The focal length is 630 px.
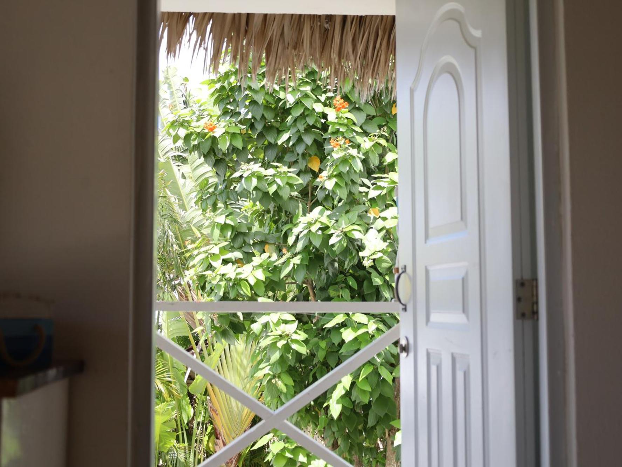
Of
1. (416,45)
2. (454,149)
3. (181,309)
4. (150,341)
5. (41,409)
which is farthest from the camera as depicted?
(181,309)

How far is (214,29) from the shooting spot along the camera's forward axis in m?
2.78

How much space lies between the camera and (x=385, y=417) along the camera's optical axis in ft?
14.5

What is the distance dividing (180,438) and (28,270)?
4142mm

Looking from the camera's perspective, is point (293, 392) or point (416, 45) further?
point (293, 392)

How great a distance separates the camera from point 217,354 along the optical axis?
487 centimetres

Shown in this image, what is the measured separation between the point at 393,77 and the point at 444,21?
132 centimetres

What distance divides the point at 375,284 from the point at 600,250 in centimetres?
333

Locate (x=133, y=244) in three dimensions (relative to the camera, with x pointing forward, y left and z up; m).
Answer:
(1.23, 0.35, -0.02)

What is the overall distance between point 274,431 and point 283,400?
270 millimetres

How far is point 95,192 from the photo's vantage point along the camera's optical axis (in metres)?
1.22

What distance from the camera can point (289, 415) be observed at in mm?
2839

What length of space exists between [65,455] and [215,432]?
4209 mm

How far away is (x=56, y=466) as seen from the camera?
1.14 meters

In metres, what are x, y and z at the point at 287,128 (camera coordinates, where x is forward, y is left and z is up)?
(5.16, 0.19, 0.86)

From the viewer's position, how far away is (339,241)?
449cm

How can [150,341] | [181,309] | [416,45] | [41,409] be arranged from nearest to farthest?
[41,409], [150,341], [416,45], [181,309]

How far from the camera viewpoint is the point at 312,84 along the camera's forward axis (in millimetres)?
5086

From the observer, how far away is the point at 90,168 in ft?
4.01

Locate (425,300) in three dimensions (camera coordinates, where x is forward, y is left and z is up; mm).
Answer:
(2007, -363, -212)

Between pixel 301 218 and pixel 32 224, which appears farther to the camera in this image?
pixel 301 218

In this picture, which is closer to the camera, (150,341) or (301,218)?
(150,341)

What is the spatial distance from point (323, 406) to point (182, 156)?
2865mm
